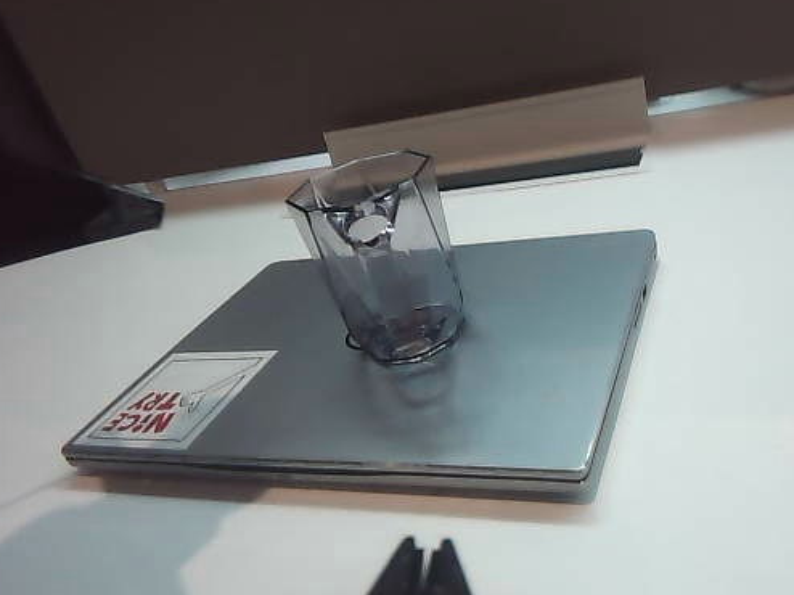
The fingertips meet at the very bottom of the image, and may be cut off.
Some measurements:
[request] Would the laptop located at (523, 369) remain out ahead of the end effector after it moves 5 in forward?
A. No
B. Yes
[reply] B. Yes
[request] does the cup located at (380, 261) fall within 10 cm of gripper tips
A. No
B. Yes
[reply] A. No
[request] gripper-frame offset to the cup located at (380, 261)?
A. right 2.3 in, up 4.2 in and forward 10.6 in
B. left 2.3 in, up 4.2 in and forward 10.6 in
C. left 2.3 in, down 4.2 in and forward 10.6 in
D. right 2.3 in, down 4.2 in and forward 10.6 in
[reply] C. left 2.3 in, down 4.2 in and forward 10.6 in
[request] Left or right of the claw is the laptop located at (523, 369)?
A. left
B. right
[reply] B. right
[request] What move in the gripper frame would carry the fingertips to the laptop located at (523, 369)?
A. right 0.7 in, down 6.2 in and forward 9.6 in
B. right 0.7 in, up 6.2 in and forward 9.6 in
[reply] A. right 0.7 in, down 6.2 in and forward 9.6 in
